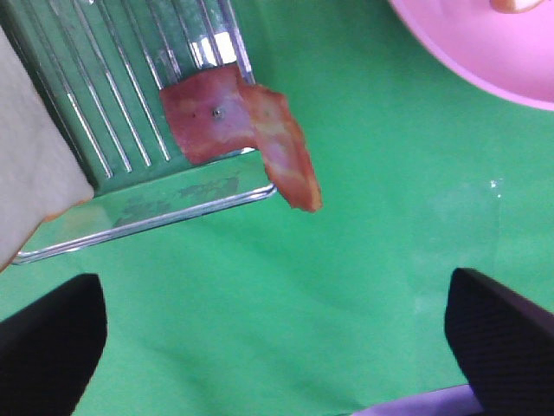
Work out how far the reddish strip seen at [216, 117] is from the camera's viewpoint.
213 mm.
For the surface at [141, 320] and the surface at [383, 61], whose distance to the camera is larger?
The surface at [141, 320].
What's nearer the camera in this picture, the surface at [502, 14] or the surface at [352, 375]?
The surface at [502, 14].
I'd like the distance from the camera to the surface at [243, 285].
256 mm.
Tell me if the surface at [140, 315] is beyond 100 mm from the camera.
Yes.
